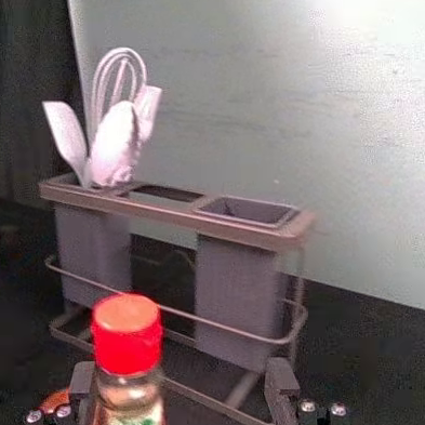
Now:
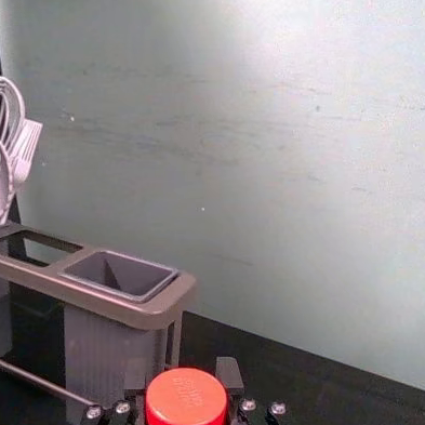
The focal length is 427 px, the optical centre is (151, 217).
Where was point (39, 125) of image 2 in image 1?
[157, 91]
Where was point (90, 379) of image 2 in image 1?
[220, 305]
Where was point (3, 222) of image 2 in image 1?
[127, 178]
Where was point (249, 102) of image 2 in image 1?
[321, 72]
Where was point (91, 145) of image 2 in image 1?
[162, 126]
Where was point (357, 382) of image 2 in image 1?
out of view
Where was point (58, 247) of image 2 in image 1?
[179, 198]
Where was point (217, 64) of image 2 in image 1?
[288, 37]
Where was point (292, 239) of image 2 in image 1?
[369, 206]
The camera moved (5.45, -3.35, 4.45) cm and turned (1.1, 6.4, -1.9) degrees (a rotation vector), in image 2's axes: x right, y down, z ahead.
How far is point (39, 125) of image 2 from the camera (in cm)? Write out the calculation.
Match in image 1: (157, 91)
Lens distortion: small
Corrected for the turn = (157, 91) rotated by (-1.1, -6.4, 1.9) degrees = (113, 99)
Shift in x = 113 - 39 = 74 px
Pixels from centre = 113 - 151 = -38 px
Depth = (focal length * move right - pixels from centre * move ahead) / shift = (427 * 5.45 - (-38) * 4.45) / 74 = (2327.15 - (-169.1)) / 74 = 2496.25 / 74 = 33.7 cm
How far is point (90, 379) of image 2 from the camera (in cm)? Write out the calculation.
Match in image 1: (220, 305)
Lens distortion: small
Corrected for the turn = (220, 305) rotated by (-1.1, -6.4, 1.9) degrees = (169, 314)
Shift in x = 169 - 90 = 79 px
Pixels from centre = 169 - 151 = 18 px
Depth = (focal length * move right - pixels from centre * move ahead) / shift = (427 * 5.45 - 18 * 4.45) / 79 = (2327.15 - 80.1) / 79 = 2247.05 / 79 = 28.4 cm
